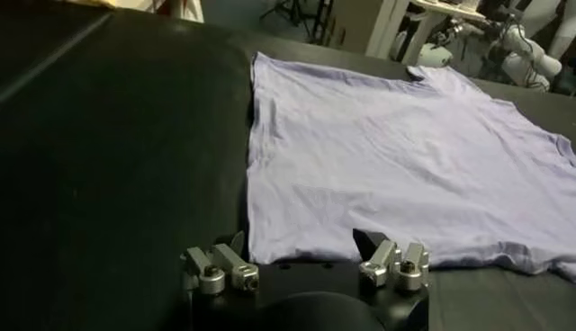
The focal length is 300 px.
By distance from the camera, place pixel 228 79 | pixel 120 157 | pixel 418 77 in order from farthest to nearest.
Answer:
pixel 418 77
pixel 228 79
pixel 120 157

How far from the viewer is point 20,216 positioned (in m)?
0.227

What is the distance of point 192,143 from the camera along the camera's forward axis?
1.081ft

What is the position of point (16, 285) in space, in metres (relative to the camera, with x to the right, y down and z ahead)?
(-0.178, 0.078, 0.193)

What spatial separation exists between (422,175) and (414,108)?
0.598ft

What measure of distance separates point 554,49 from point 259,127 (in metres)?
2.047

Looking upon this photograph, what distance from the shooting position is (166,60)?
0.453 meters

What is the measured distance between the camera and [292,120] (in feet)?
1.302

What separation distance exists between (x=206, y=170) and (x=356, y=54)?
1.540ft

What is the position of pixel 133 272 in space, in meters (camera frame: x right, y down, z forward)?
(-0.113, 0.077, 0.215)

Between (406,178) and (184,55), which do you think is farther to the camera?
(184,55)

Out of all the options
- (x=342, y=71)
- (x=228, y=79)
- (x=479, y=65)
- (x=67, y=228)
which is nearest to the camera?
(x=67, y=228)

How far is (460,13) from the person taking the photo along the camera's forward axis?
1292 millimetres

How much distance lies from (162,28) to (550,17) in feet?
6.911

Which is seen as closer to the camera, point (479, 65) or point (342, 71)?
point (342, 71)

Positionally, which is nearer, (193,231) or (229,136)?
(193,231)

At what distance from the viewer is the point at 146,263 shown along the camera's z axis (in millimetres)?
221

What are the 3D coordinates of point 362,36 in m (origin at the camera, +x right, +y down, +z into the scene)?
(0.350, -0.615, 1.395)

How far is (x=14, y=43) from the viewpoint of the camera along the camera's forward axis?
1.316 ft

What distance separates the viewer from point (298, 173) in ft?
1.068

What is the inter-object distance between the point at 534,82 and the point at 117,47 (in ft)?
7.666

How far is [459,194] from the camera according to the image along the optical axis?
35.5cm

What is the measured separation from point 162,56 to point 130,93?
0.385 ft
